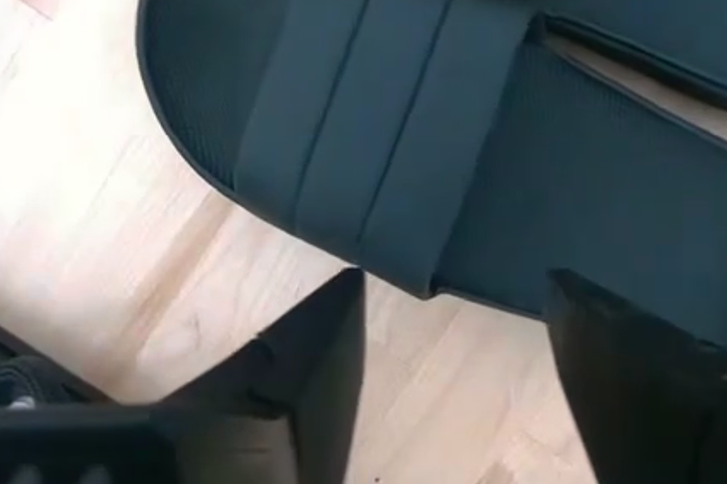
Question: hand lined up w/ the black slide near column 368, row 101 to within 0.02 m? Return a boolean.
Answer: false

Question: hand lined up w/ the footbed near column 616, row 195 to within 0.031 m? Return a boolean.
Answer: false

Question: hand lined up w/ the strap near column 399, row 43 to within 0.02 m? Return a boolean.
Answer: false

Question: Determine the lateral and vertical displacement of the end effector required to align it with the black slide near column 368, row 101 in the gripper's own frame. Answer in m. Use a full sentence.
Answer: To line the gripper up with the black slide near column 368, row 101 in its own frame, it should move 0.023 m to the left and 0.029 m up.

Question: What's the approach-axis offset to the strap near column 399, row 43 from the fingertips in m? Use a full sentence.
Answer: Counting only the direction the gripper points, the strap near column 399, row 43 is ahead of the jaw tips by 0.062 m.

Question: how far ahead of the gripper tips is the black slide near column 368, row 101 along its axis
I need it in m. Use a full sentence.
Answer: Ignoring sideways offset, the black slide near column 368, row 101 is ahead of the fingertips along the gripper's pointing direction by 0.058 m.

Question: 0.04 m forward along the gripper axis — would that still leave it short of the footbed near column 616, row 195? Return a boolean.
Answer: true

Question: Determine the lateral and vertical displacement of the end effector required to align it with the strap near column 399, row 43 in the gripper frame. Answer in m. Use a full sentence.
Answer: The in-plane displacement from the gripper axis to the strap near column 399, row 43 amounts to 0.014 m to the left and 0.044 m up.

